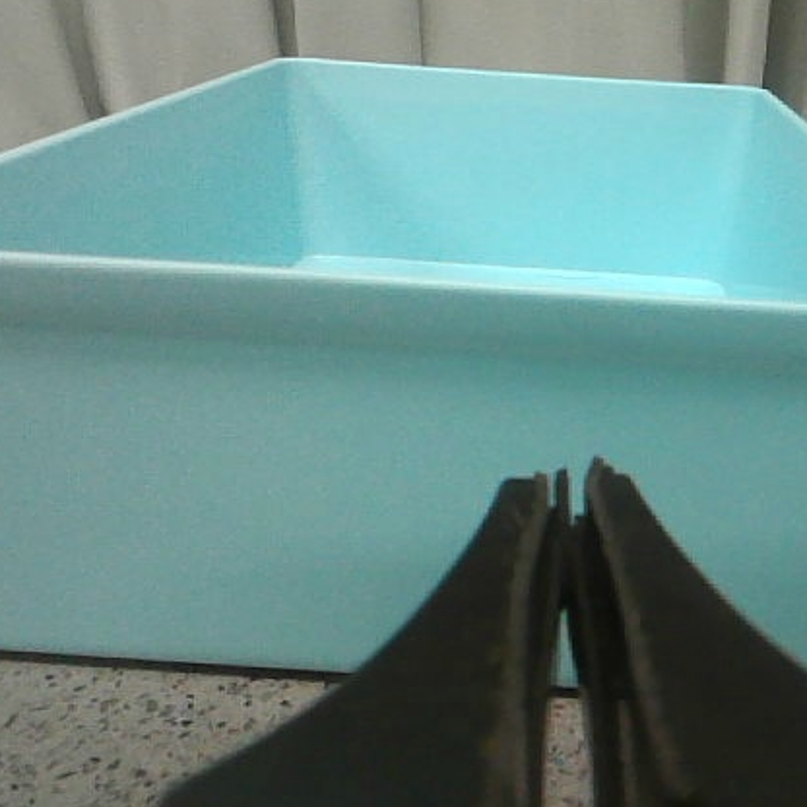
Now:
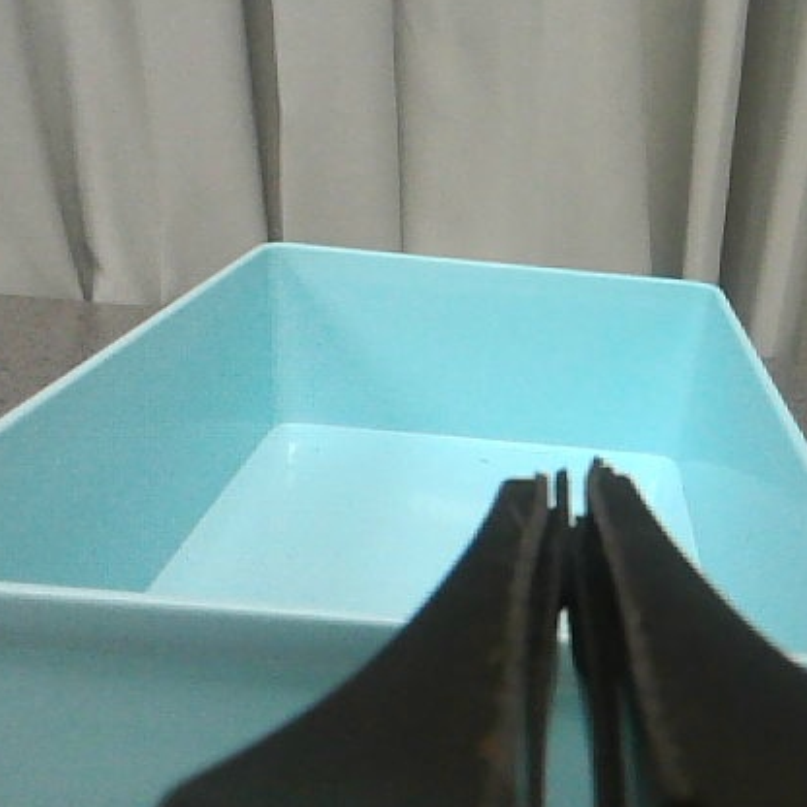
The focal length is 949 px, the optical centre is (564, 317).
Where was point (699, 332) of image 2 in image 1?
[746, 140]
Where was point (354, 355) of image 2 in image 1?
[381, 179]
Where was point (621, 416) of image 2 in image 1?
[664, 237]
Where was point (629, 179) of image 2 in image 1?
[663, 9]
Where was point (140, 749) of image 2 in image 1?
[172, 450]
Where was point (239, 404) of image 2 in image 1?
[264, 222]
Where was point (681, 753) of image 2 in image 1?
on the gripper
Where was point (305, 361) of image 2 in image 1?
[331, 187]
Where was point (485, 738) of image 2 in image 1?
on the gripper
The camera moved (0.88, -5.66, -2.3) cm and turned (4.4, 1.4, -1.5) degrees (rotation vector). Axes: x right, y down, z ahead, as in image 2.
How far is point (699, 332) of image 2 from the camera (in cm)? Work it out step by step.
In image 1: (746, 140)
Lens distortion: small
With the camera's turn undone = (746, 140) rotated by (-4.4, -1.4, 1.5) degrees = (724, 220)
Parallax in y = 220 - 332 = -112 px
Pixels from centre = 220 - 317 = -97 px
Depth = (focal length × move down - pixels from centre × move ahead) / parallax = (949 × (-5.66) - (-97) × (-2.3)) / (-112) = (-5371.34 - 223.1) / (-112) = -5594.44 / (-112) = 50.0 cm
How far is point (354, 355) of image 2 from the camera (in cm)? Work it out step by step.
In image 1: (381, 179)
Lens distortion: small
With the camera's turn undone = (381, 179) rotated by (-4.4, -1.4, 1.5) degrees = (361, 247)
Parallax in y = 247 - 355 = -108 px
Pixels from centre = 247 - 317 = -70 px
Depth = (focal length × move down - pixels from centre × move ahead) / parallax = (949 × (-5.66) - (-70) × (-2.3)) / (-108) = (-5371.34 - 161) / (-108) = -5532.34 / (-108) = 51.2 cm
